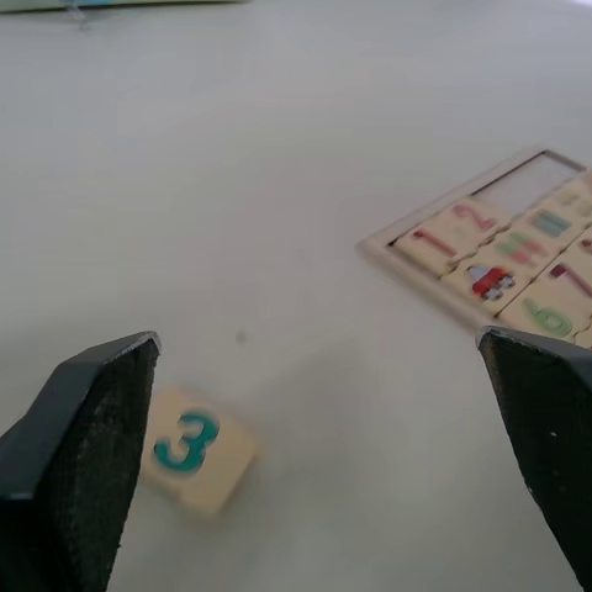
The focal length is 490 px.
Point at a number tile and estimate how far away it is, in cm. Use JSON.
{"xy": [199, 453], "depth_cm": 13.2}
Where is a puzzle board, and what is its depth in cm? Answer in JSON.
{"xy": [542, 247], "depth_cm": 23.3}
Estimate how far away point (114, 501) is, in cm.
7.4
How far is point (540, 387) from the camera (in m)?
0.080
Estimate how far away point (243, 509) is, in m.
0.128
